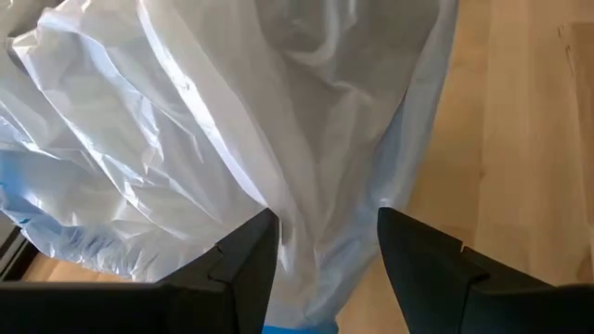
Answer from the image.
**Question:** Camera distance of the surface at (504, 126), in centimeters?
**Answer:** 34.8 centimeters

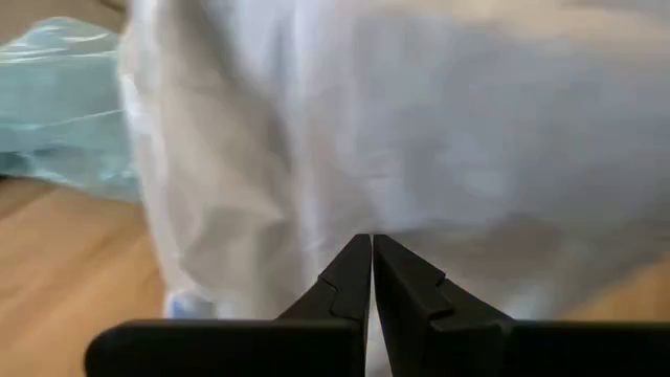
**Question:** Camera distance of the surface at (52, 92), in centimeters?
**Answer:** 33.4 centimeters

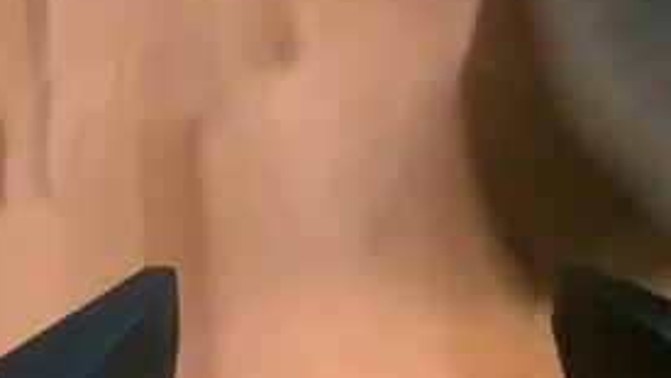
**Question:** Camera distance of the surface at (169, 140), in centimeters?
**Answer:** 38.6 centimeters

